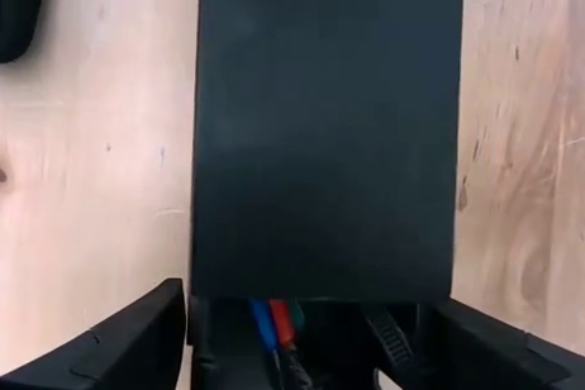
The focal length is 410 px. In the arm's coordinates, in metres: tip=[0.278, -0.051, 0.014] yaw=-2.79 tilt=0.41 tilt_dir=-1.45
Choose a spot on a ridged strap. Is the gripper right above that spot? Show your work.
Ridged strap: pixel (390, 341)
Spot straight below the gripper: (298, 303)
Offset right in the image ≈ 0.015 m
Offset up in the image ≈ -0.006 m
Image right, in the arm's axes = (cos(yaw), sin(yaw)) = (cos(-2.79), sin(-2.79)) = (-0.939, -0.344)
Image up, in the arm's axes = (-sin(yaw), cos(yaw)) = (0.344, -0.939)
Move = offset right × image right + offset up × image up = 0.015 × (-0.939, -0.344) + (-0.006) × (0.344, -0.939) = (-0.016, 0.000) m
New position = tip + move = (0.278, -0.051) + (-0.016, 0.000) = (0.262, -0.051) m
Distance to move = √((-0.016)² + 0.000²) = 0.016 m
Lined up (within 0.02 m)? 0.016 < 0.02, so yes
